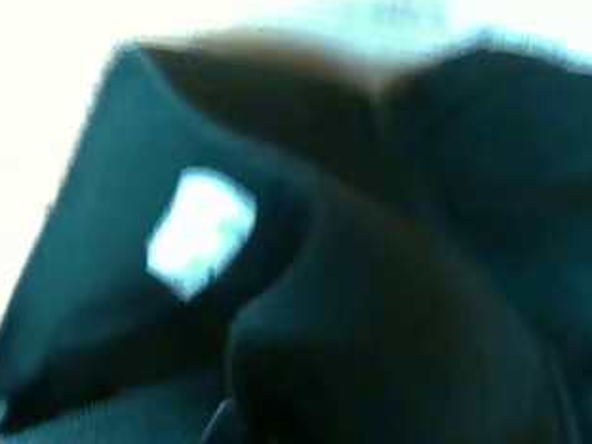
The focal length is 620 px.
<question>Could you tell me the width of the small white logo at column 206, row 225? Report lengths in centimeters.</question>
<answer>2.7 cm</answer>
<question>Quick one: depth of the small white logo at column 206, row 225? Report lengths in centimeters.</question>
<answer>19.1 cm</answer>
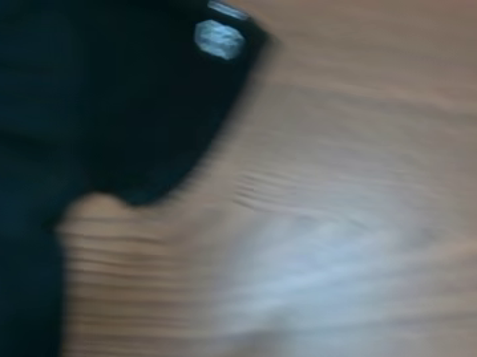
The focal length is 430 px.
<question>Quick one: depth of the small white logo at column 218, row 37? Report lengths in centimeters.</question>
<answer>27.1 cm</answer>
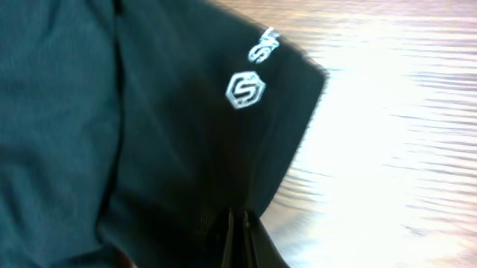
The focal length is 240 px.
<question>Quick one: depth of the small white logo at column 246, row 88? Report lengths in centimeters.</question>
<answer>14.8 cm</answer>
